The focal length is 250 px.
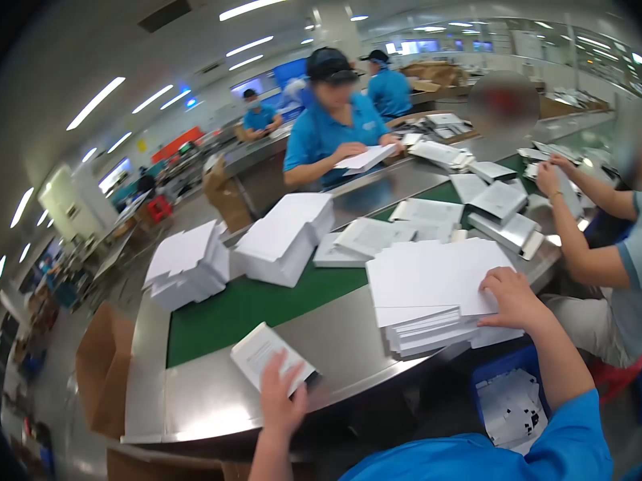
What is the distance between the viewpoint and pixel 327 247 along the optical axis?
709 millimetres

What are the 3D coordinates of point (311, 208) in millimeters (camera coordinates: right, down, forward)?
(-28, -99, 748)

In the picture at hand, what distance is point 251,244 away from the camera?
2.303 ft

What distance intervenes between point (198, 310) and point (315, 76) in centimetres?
91.4

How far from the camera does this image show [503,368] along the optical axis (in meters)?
0.76

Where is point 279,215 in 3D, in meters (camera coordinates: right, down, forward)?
(-0.129, -0.079, 0.760)

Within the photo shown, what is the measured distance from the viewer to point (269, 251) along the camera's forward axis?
2.160 feet

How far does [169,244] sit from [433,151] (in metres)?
1.08

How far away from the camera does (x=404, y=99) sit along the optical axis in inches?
68.83

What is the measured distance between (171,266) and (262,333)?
366mm

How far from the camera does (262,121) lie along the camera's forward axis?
8.022 feet

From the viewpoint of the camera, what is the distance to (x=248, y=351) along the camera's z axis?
50.8cm

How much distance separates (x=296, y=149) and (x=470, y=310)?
0.83 meters

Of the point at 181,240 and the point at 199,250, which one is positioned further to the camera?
the point at 181,240

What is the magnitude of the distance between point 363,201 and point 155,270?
866mm

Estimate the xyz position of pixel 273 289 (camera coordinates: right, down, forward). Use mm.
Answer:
(-140, 144, 707)

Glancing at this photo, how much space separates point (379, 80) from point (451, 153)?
1250mm

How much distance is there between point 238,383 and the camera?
483 millimetres

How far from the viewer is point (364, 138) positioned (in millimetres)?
920
